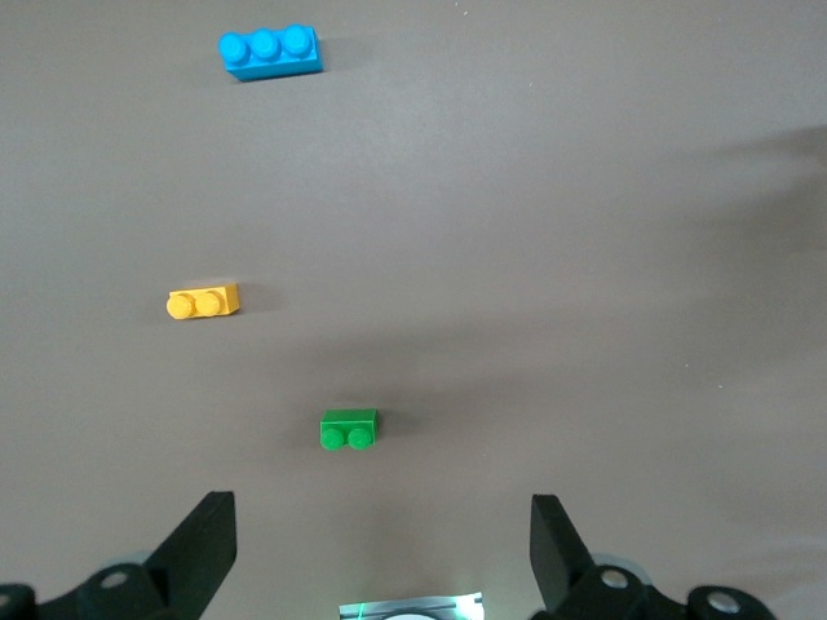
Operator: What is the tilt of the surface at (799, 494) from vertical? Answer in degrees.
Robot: 90 degrees
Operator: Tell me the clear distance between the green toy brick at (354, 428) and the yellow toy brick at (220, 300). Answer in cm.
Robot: 15.7 centimetres
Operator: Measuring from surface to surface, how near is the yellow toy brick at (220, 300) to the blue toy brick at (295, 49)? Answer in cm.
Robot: 21.6 centimetres
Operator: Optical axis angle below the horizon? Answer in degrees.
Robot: 79 degrees
